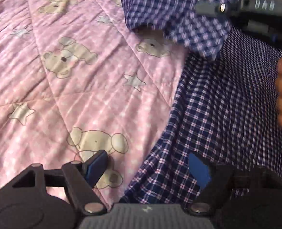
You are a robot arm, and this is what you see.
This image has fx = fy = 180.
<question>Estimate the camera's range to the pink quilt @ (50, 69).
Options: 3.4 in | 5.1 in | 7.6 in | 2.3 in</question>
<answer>7.6 in</answer>
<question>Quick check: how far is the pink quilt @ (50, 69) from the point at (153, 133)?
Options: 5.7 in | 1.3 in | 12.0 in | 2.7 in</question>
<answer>5.7 in</answer>
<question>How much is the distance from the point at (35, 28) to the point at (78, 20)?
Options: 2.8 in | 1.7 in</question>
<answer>2.8 in</answer>
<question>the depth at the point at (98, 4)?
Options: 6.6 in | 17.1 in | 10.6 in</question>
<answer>10.6 in</answer>
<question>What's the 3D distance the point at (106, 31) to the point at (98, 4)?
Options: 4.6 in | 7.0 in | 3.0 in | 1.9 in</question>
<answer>3.0 in</answer>
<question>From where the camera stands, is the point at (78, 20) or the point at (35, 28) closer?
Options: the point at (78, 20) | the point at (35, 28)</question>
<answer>the point at (35, 28)</answer>
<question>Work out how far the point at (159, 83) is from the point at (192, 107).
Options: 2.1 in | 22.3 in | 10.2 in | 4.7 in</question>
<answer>2.1 in</answer>
